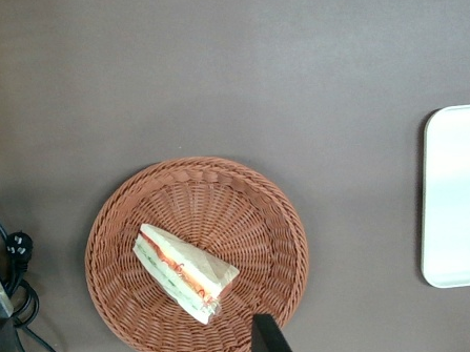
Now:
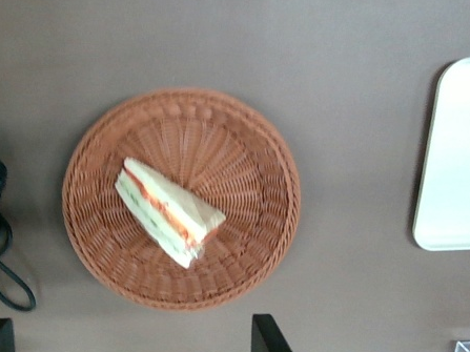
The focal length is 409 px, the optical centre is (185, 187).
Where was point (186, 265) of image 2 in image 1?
[205, 321]
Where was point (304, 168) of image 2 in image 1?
[309, 219]
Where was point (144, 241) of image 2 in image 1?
[163, 299]
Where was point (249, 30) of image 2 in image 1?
[245, 99]
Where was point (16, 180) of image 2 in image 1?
[41, 250]
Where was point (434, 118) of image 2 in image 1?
[426, 162]
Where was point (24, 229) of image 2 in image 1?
[51, 296]
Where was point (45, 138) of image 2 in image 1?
[66, 209]
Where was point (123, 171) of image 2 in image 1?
[140, 236]
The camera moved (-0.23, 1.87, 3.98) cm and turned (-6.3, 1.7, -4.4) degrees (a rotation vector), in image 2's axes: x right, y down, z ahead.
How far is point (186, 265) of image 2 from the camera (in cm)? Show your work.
In image 1: (205, 321)
Lens distortion: small
Without the rotation = (205, 321) rotated by (6.3, -1.7, 4.4) degrees = (184, 273)
Disparity in y = 273 − 265 = 8 px, too small to triangulate
Depth ≈ 45.0 cm
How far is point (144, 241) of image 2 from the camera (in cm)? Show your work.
In image 1: (163, 299)
Lens distortion: small
Without the rotation = (163, 299) rotated by (6.3, -1.7, 4.4) degrees = (145, 250)
Disparity in y = 250 − 241 = 9 px, too small to triangulate
Depth ≈ 56.3 cm
